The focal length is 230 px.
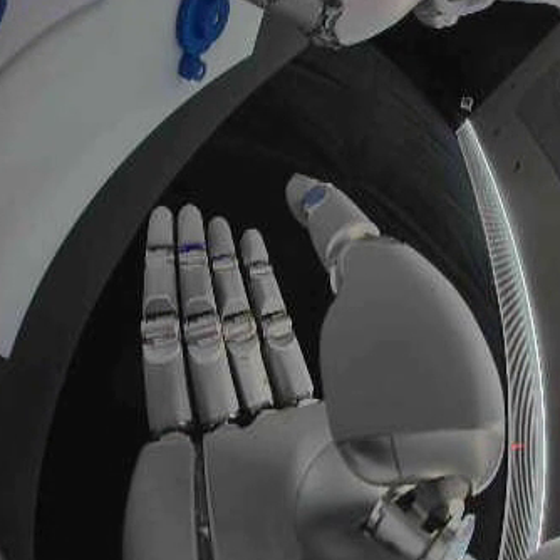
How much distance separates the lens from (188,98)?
20.1 cm

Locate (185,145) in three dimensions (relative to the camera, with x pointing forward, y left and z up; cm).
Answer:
(26.2, 12.7, 13.8)

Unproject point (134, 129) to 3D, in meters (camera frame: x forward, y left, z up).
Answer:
(0.152, 0.124, 0.096)

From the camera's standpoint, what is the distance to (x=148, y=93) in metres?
0.14

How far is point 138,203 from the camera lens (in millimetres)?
218

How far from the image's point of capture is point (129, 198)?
0.655 feet

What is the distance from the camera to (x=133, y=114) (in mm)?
140

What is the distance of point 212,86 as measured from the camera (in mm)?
245

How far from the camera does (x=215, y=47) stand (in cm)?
19.2

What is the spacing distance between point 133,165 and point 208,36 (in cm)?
11.5

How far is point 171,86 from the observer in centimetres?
16.7

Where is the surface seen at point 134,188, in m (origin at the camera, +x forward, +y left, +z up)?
(0.201, 0.152, 0.073)

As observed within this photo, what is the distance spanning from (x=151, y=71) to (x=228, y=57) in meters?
0.14

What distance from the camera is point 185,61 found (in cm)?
15.7
